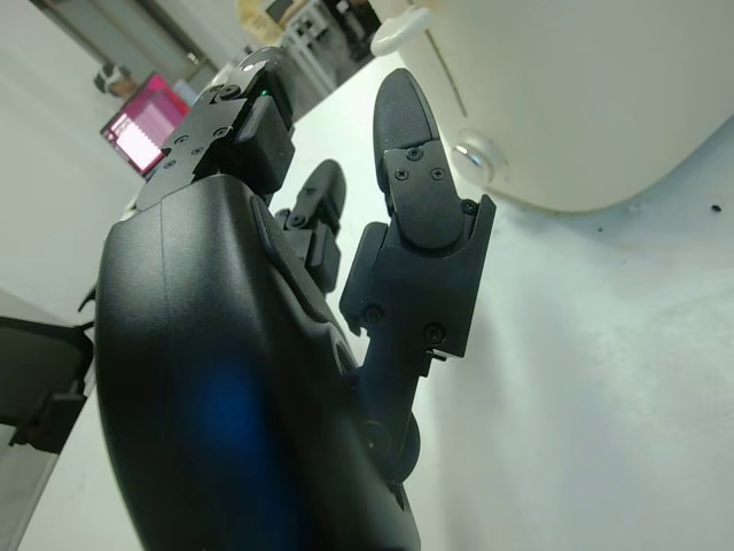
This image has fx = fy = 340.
**Question:** Is the surface at x=561, y=51 less than 0.07m away from where the picture was taken? (yes/no)
**Answer:** no

**Question:** What is the depth value of the surface at x=594, y=41? Use meters.
**Answer:** 0.108m

**Question:** depth of the surface at x=554, y=528
Use meters.
**Answer:** 0.108m

**Question:** is the surface at x=665, y=155 nearer to camera compared to the surface at x=553, y=232
(yes/no)
**Answer:** yes

**Question:** How far away from the viewer does the surface at x=711, y=48 sit? Use meters.
**Answer:** 0.114m

**Question:** Check whether the distance from the camera to the surface at x=512, y=393 is below 0.07m. (yes/no)
**Answer:** no

